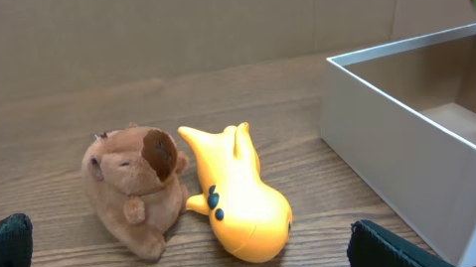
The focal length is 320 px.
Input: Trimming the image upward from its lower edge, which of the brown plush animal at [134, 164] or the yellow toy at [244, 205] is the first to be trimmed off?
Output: The yellow toy.
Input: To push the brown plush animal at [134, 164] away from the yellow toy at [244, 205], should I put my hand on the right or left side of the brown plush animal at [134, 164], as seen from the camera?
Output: Right.
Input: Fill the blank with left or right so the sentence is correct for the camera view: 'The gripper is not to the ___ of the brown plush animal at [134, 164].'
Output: Left.
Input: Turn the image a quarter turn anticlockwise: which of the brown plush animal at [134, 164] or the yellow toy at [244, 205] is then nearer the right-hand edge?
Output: The yellow toy.
